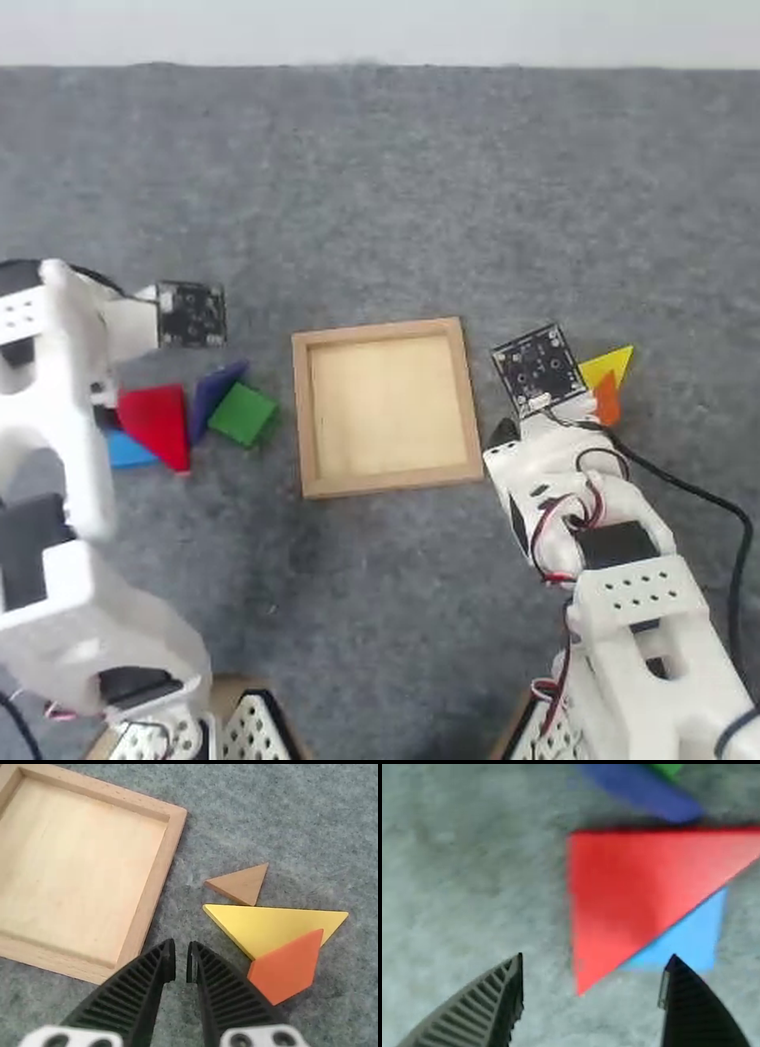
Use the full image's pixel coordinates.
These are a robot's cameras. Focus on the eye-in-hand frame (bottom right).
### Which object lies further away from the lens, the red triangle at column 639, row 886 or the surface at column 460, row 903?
The surface at column 460, row 903.

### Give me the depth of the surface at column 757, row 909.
Approx. 14.1 cm.

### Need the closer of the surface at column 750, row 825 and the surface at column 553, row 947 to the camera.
The surface at column 750, row 825.

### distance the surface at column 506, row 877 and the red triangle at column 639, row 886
Approx. 5.8 cm.

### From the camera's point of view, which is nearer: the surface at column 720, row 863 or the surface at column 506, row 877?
The surface at column 720, row 863.

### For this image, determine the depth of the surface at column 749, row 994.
Approx. 16.0 cm.

